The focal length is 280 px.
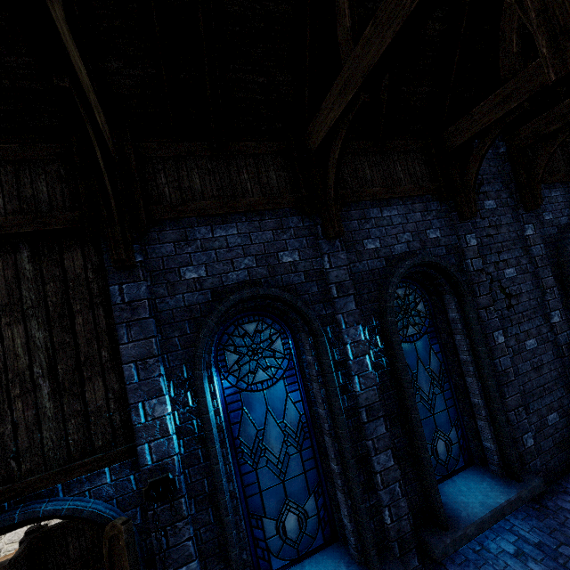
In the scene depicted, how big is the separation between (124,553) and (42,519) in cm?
122

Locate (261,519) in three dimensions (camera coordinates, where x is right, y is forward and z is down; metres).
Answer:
(-0.34, 4.09, 3.37)

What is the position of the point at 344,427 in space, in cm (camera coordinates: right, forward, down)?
(83, 398, 200)

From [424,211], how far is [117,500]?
643 centimetres

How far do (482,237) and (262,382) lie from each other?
17.2 feet

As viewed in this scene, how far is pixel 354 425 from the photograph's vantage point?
4.33 metres

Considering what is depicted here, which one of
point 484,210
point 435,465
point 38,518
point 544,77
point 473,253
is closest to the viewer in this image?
point 38,518

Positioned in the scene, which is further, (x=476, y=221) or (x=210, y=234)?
(x=476, y=221)

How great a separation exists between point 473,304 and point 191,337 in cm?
482

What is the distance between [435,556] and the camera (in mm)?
4035

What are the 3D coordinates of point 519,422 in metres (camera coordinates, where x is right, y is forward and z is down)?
(4.37, 5.31, 2.56)

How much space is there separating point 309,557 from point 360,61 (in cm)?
660

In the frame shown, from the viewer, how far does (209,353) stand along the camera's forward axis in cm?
378

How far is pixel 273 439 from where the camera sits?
4312 millimetres

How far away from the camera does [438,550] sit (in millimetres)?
4039

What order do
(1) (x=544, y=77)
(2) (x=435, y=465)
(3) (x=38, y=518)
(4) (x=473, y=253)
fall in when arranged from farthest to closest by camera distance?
(4) (x=473, y=253) > (2) (x=435, y=465) > (1) (x=544, y=77) > (3) (x=38, y=518)

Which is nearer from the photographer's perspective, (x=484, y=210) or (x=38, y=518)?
(x=38, y=518)

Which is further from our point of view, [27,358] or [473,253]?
[473,253]

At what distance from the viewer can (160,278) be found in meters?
3.78

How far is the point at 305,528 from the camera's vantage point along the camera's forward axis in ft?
14.0

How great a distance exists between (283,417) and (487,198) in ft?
19.9

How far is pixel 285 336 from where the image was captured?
15.1ft

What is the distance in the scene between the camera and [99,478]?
3332 millimetres
